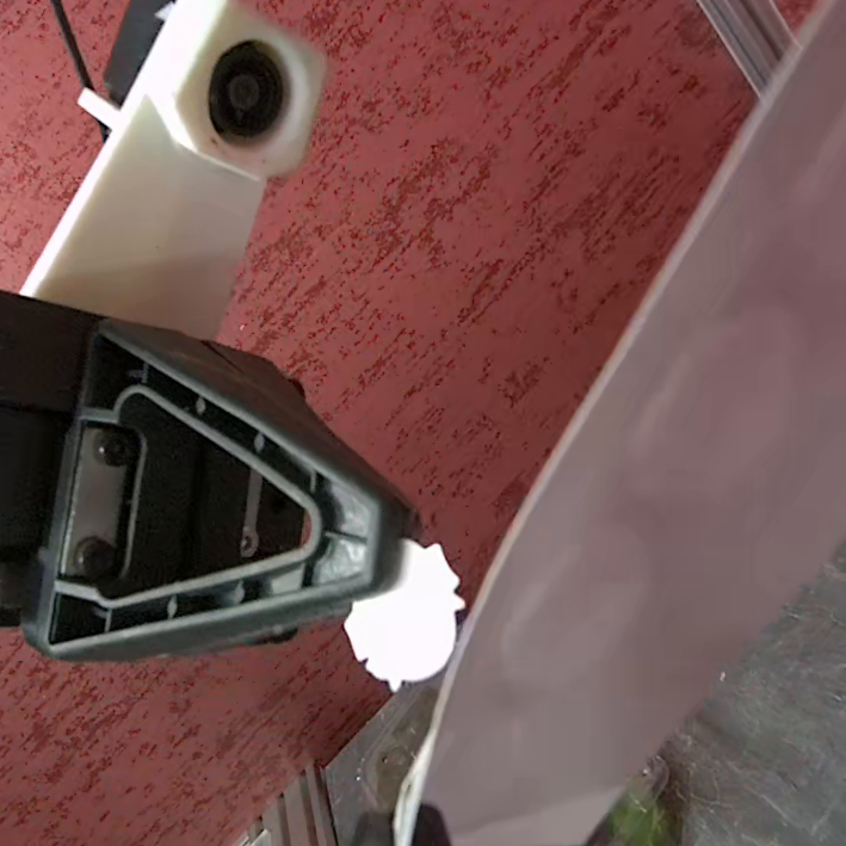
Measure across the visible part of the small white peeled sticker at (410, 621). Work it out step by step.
Actual size ≈ 2.3 cm
Endpoints: (369, 673), (452, 569)
Size in pixels = √((452 − 369)² + (673 − 569)²) = 133 px
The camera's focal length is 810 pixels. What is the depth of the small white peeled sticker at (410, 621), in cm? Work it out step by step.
Depth = focal length × actual size ÷ size in pixels = 810 × 2.3 ÷ 133 = 14.0 cm
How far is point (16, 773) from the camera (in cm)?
72.8
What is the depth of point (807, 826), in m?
0.416
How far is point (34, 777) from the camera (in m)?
0.732
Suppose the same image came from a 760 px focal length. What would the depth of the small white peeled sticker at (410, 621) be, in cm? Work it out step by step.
Depth = focal length × actual size ÷ size in pixels = 760 × 2.3 ÷ 133 = 13.1 cm
